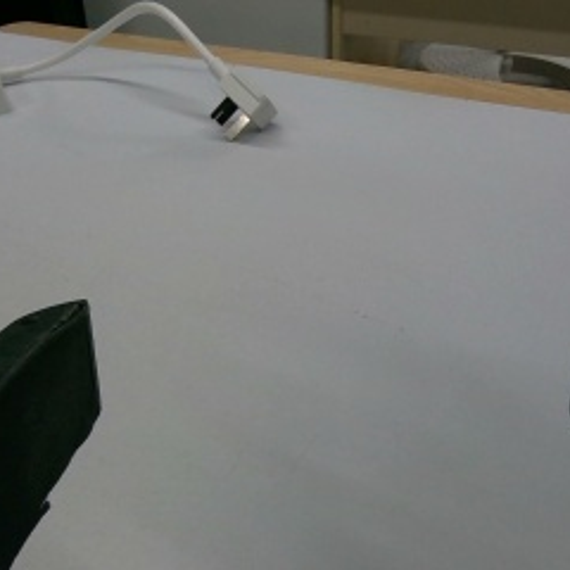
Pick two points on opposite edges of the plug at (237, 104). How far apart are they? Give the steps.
Physical size: about 3.3 cm
Edge pixels: (216, 119), (260, 90)
Size in the image = sqrt((260 - 216)^2 + (119 - 90)^2) = 53 px
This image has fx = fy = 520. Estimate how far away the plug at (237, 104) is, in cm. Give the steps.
Depth = focal length * physical size / size in the image = 520 * 3.3 / 53 = 32.4 cm
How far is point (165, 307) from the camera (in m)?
0.23
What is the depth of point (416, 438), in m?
0.17
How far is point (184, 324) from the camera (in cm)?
21.8
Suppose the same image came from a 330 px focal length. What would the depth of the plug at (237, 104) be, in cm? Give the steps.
Depth = focal length * physical size / size in the image = 330 * 3.3 / 53 = 20.5 cm
